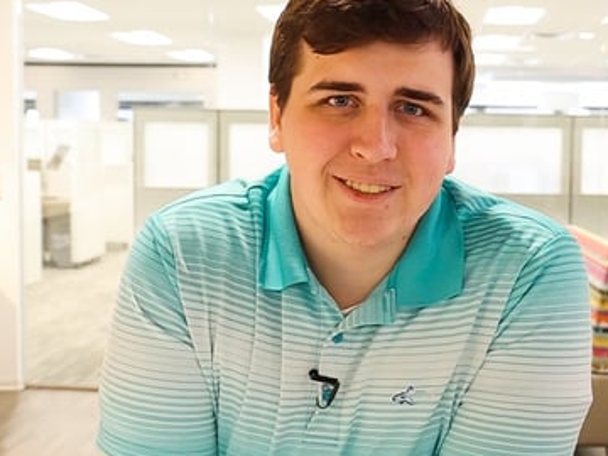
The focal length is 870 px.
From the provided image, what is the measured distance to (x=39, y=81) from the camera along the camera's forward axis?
575cm

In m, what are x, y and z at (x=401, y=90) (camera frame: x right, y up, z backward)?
(0.12, 0.16, -1.03)

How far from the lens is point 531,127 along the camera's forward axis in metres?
5.56

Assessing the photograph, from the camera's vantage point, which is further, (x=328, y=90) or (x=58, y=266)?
(x=58, y=266)

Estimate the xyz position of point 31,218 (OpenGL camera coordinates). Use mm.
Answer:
(-1753, 64, -5870)

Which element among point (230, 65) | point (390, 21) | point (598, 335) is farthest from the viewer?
point (230, 65)

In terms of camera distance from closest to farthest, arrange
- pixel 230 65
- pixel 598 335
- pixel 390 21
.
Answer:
pixel 390 21, pixel 598 335, pixel 230 65

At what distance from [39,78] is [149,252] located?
4.96m

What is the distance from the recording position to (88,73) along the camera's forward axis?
605 centimetres

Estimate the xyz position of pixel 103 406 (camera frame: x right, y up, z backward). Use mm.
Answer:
(-247, -222, -1124)

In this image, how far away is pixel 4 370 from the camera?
18.9 feet

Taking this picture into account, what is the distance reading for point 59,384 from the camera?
584 centimetres

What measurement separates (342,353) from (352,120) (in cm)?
29

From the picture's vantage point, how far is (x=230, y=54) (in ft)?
18.6

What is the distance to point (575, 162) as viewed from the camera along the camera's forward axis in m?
5.55

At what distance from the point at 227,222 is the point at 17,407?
4.66 m

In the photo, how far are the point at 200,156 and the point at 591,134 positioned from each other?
2.56 m

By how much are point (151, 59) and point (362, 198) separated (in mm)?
5338

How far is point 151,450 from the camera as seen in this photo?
1.09 metres

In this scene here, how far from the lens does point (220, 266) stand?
43.6 inches

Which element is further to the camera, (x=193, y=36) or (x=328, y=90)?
(x=193, y=36)

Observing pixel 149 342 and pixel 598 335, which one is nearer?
pixel 149 342

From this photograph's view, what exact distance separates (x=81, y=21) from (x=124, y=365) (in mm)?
5555
